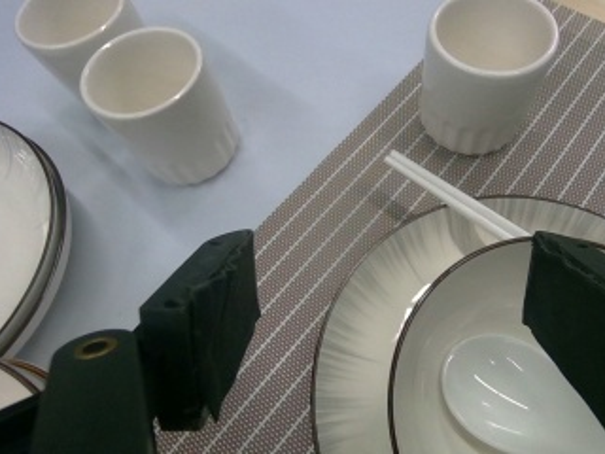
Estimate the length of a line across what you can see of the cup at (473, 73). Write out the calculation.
Actual size ≈ 5.6 cm
Edge pixels: (424, 66), (538, 83)
Size in the image = √((538 − 424)² + (83 − 66)²) = 115 px
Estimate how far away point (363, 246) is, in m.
0.23
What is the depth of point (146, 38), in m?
0.22
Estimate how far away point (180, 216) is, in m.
0.25
